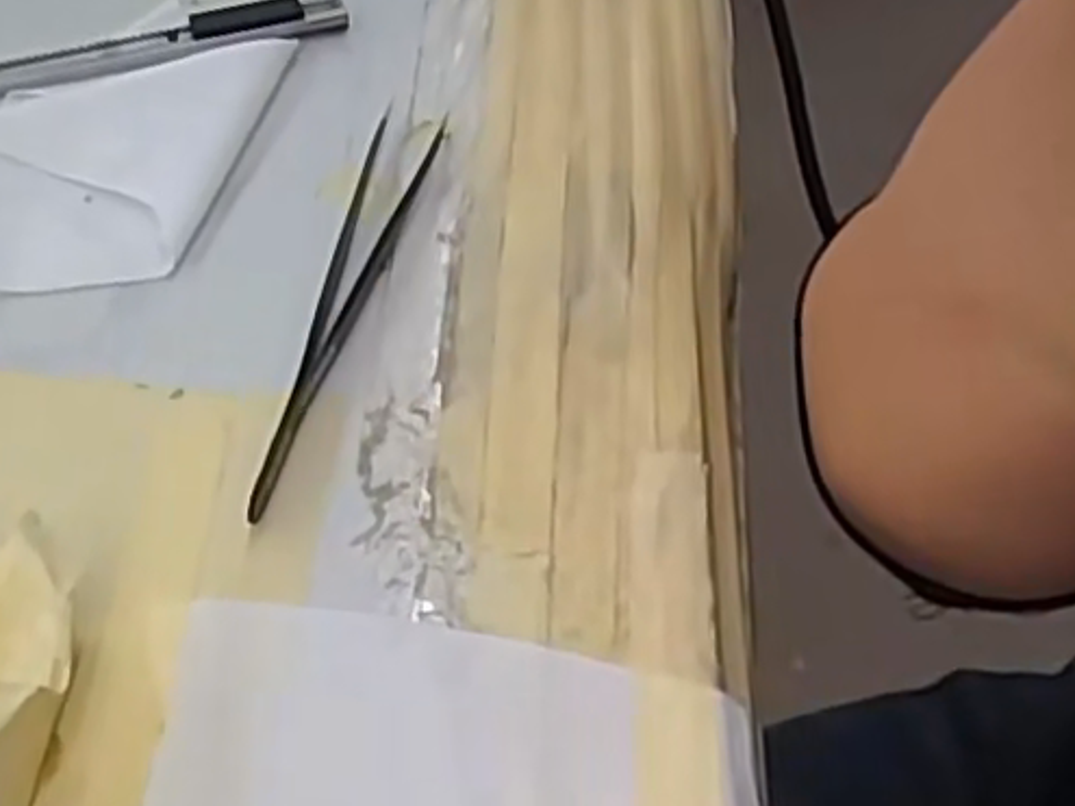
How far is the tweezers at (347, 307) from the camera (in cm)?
30.6
